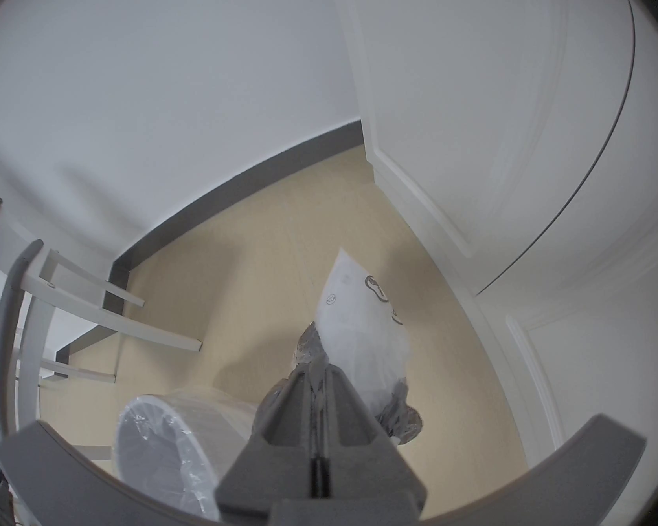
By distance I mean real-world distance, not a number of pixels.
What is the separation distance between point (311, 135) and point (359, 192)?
0.244 meters

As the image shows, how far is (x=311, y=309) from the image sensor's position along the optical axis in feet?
1.407

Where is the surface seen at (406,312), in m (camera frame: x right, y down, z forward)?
(0.152, 0.097, 0.382)

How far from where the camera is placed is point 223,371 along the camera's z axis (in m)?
0.401

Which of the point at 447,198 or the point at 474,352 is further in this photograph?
the point at 474,352

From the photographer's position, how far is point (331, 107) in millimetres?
516

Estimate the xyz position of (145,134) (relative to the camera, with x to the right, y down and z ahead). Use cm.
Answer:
(-49.0, -34.9, 36.2)

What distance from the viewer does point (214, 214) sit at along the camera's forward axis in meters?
0.668

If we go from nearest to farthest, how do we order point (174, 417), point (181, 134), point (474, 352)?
point (174, 417) < point (474, 352) < point (181, 134)

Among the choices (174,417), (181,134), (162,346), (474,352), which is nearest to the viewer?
(174,417)

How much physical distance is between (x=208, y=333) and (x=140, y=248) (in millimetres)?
537

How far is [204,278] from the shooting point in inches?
21.36

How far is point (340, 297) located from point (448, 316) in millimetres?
335

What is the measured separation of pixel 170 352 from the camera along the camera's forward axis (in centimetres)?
45.0

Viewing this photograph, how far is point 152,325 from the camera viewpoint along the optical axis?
0.510m

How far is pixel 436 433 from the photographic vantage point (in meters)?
0.267

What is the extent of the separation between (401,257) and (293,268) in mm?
253

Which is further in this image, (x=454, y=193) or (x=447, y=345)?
(x=447, y=345)

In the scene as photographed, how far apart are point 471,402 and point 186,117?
0.895 metres

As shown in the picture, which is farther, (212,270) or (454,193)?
(212,270)

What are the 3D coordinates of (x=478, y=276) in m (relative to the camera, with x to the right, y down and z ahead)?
(0.214, 0.020, 0.254)

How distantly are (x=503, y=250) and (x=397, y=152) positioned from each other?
0.234 metres

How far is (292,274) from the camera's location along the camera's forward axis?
47.9cm
